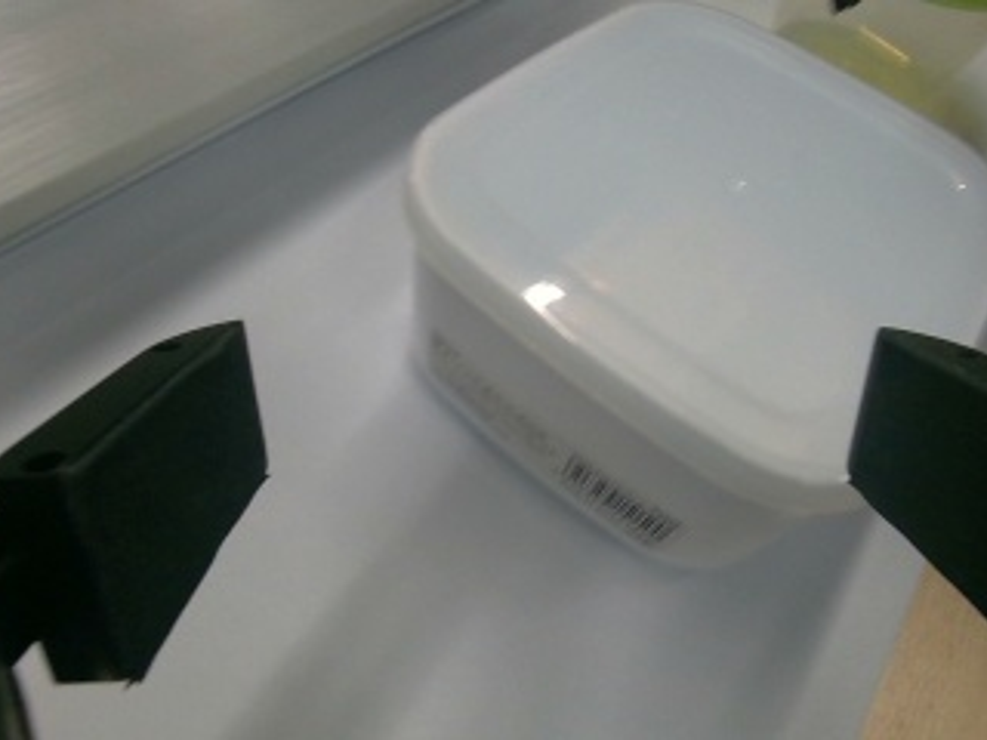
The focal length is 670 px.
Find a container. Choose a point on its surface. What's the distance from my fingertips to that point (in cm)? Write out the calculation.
Where the fingertips would meet: at (571, 382), depth ≈ 11.2 cm
Container: at (698, 260), depth ≈ 13.1 cm
Forward = object depth - fingertip depth = 13.1 - 11.2 = 1.9 cm
Right of the fingertips ≈ 2.7 cm
Down from the fingertips ≈ -2.3 cm
Total distance = √(forward² + right² + down²) = √(1.9² + 2.7² + (-2.3)²) = 4.0 cm
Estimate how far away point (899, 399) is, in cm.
8.5
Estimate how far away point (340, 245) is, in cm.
20.0
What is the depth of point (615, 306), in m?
0.121
